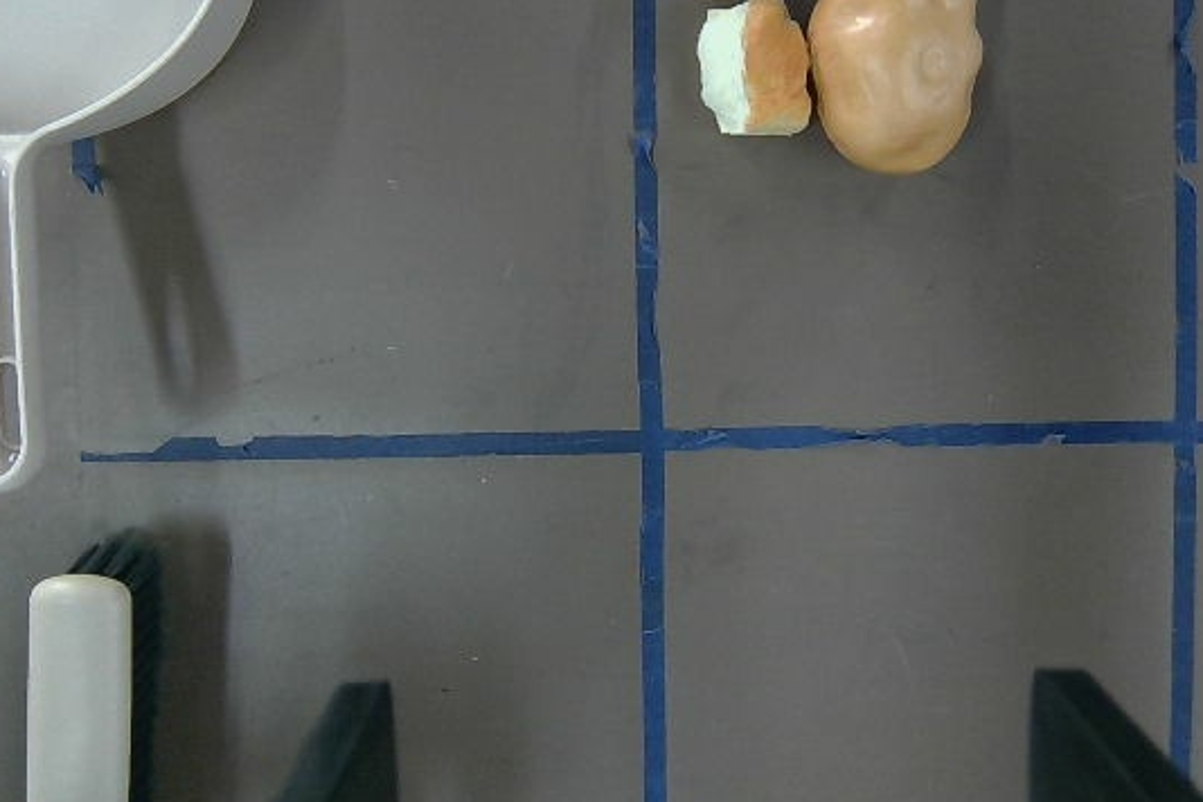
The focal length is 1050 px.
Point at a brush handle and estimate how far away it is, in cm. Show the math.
Position in the image: (77, 688)
Opposite edges: (27, 717), (128, 719)
Size in the image = sqrt((128 - 27)^2 + (719 - 717)^2) = 101 px
True size ≈ 3.9 cm
Distance from the camera = focal length * true size / size in the image = 1050 * 3.9 / 101 = 40.5 cm
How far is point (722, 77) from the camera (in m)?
0.436
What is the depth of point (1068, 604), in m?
0.467
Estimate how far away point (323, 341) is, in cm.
45.8
